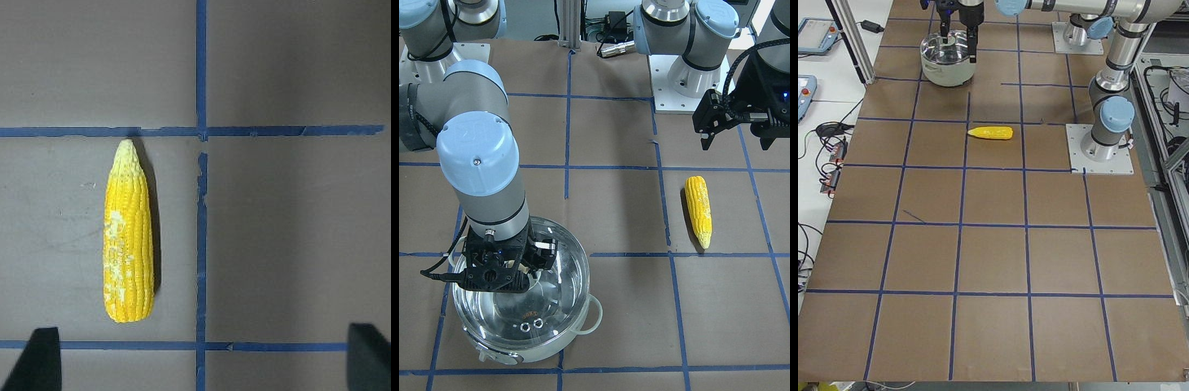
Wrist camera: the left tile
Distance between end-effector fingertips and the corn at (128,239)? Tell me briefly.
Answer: Roughly 300mm.
